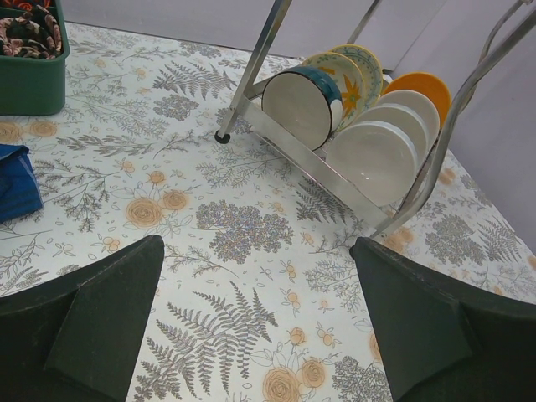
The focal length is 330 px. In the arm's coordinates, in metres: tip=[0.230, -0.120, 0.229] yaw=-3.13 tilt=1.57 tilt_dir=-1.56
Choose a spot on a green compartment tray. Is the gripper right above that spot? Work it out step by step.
Green compartment tray: pixel (32, 83)
Spot straight below the gripper: (168, 359)
Offset right in the image: about -0.205 m
Offset up in the image: about 0.243 m
Image right, in the arm's axes = (cos(yaw), sin(yaw)) = (cos(-3.13), sin(-3.13)) = (-1.000, -0.012)
Image up, in the arm's axes = (-sin(yaw), cos(yaw)) = (0.012, -1.000)
Move = offset right * image right + offset up * image up = -0.205 * (-1.000, -0.012) + 0.243 * (0.012, -1.000) = (0.208, -0.241) m
Goal = tip + move = (0.230, -0.120) + (0.208, -0.241) = (0.438, -0.361) m
Distance to move = sqrt(0.208^2 + (-0.241)^2) = 0.318 m
Lined up (within 0.02 m)? 0.318 >= 0.02, so no
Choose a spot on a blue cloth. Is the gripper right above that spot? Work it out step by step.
Blue cloth: pixel (19, 188)
Spot straight below the gripper: (168, 359)
Offset right in the image: about -0.174 m
Offset up in the image: about 0.130 m
Image right, in the arm's axes = (cos(yaw), sin(yaw)) = (cos(-3.13), sin(-3.13)) = (-1.000, -0.012)
Image up, in the arm's axes = (-sin(yaw), cos(yaw)) = (0.012, -1.000)
Move = offset right * image right + offset up * image up = -0.174 * (-1.000, -0.012) + 0.130 * (0.012, -1.000) = (0.176, -0.128) m
Goal = tip + move = (0.230, -0.120) + (0.176, -0.128) = (0.406, -0.248) m
Distance to move = sqrt(0.176^2 + (-0.128)^2) = 0.218 m
Lined up (within 0.02 m)? 0.218 >= 0.02, so no
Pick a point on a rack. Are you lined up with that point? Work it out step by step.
Rack: pixel (269, 130)
Spot straight below the gripper: (168, 359)
Offset right in the image: about 0.072 m
Offset up in the image: about 0.291 m
Image right, in the arm's axes = (cos(yaw), sin(yaw)) = (cos(-3.13), sin(-3.13)) = (-1.000, -0.012)
Image up, in the arm's axes = (-sin(yaw), cos(yaw)) = (0.012, -1.000)
Move = offset right * image right + offset up * image up = 0.072 * (-1.000, -0.012) + 0.291 * (0.012, -1.000) = (-0.069, -0.292) m
Goal = tip + move = (0.230, -0.120) + (-0.069, -0.292) = (0.161, -0.412) m
Distance to move = sqrt((-0.069)^2 + (-0.292)^2) = 0.300 m
Lined up (within 0.02 m)? 0.300 >= 0.02, so no
